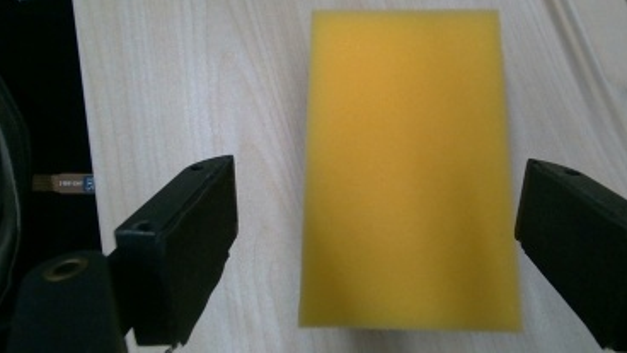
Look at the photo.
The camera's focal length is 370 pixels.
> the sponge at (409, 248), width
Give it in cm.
roughly 6.7 cm
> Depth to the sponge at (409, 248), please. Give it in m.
roughly 0.118 m
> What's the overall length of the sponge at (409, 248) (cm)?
roughly 10.8 cm
